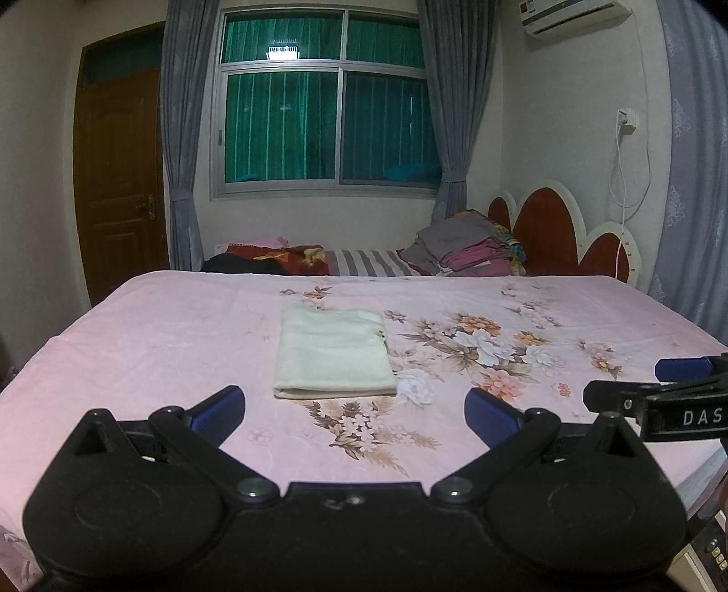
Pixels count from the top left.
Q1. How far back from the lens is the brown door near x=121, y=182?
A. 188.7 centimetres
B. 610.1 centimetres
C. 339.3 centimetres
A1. A

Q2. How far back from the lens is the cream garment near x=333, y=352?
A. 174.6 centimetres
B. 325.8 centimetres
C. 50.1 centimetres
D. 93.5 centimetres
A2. C

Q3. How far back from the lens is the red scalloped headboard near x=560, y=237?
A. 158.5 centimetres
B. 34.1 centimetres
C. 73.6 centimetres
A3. A

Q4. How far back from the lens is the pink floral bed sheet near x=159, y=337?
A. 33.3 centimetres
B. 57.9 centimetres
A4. B

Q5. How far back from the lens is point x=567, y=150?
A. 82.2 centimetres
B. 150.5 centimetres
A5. B

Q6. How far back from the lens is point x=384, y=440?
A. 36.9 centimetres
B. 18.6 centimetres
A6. A

